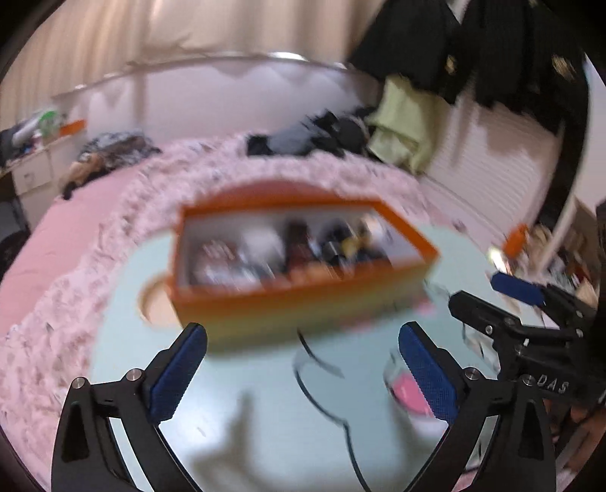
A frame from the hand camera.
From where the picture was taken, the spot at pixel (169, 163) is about 28.4 inches away.
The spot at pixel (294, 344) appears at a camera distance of 7.2 inches.
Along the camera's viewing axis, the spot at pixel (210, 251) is 8.9 inches out.
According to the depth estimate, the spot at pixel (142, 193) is 23.7 inches from the camera.
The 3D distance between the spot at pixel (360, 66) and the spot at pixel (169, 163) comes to 42.7 inches.
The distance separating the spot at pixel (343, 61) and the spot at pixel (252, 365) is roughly 58.1 inches.
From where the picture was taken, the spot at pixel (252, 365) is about 6.5 inches away.
